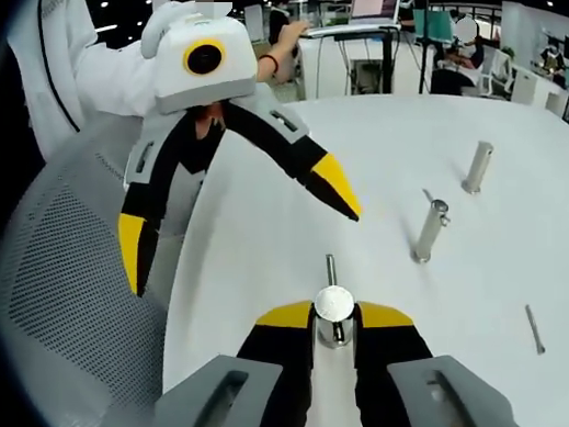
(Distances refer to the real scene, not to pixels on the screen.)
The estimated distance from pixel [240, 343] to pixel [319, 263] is 9.4 cm.
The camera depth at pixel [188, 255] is 22.7 cm.
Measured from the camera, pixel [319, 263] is 19.5 cm away.
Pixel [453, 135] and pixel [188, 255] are 43.0 cm apart.
